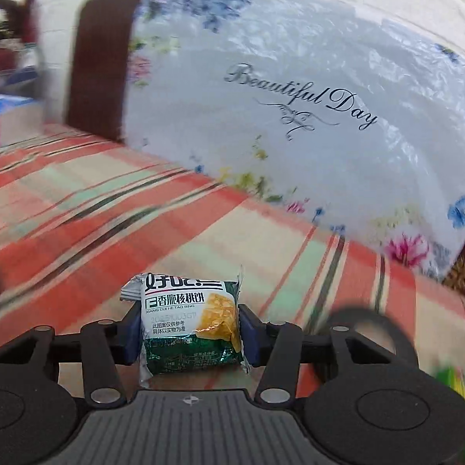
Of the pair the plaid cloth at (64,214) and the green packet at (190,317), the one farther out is the plaid cloth.
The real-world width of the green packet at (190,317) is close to 4cm.
